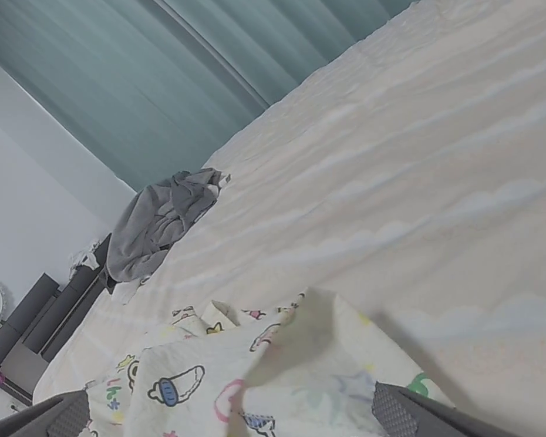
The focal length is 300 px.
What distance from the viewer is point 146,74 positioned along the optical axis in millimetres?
1707

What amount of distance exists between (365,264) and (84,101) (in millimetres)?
2541

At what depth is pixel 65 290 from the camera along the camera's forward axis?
2.03 meters

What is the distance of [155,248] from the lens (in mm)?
713

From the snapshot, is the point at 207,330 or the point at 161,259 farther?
the point at 161,259

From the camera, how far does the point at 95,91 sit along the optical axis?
1.92 metres

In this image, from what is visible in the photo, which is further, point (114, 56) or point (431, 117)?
point (114, 56)

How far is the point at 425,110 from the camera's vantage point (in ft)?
0.99

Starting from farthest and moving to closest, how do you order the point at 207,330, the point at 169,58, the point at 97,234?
the point at 97,234 → the point at 169,58 → the point at 207,330

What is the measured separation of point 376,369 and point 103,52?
2.23 meters

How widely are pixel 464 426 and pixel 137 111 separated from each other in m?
2.28

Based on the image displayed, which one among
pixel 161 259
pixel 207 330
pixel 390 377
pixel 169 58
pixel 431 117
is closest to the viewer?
pixel 390 377

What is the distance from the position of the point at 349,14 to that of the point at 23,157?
2643mm

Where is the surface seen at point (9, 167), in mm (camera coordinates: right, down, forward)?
(-2231, -494, 1998)

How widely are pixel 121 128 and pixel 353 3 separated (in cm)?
179.0

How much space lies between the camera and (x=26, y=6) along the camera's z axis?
1501mm

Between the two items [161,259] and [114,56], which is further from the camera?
[114,56]

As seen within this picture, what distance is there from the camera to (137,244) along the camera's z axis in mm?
685

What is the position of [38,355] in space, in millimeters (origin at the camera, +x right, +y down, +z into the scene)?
(-1858, 1092, 1832)

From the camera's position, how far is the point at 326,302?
0.531 feet

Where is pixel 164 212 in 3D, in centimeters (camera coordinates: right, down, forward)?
(-27.9, -1.7, 75.4)

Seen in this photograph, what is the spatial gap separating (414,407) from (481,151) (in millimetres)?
198

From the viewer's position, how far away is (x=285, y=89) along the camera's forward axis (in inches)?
60.86
